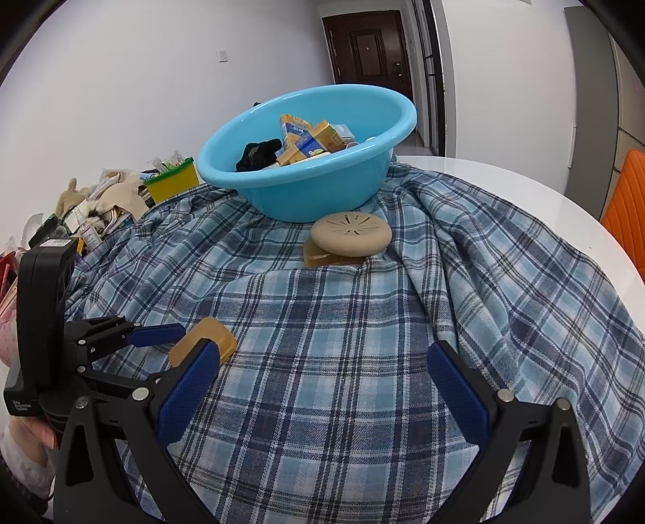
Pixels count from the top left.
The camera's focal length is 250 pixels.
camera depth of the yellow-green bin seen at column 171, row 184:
50 centimeters
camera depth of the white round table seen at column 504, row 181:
35 centimeters
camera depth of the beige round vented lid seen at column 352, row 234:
23 centimeters
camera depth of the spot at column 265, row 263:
28 centimeters
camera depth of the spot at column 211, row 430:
14 centimeters
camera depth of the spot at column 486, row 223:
23 centimeters
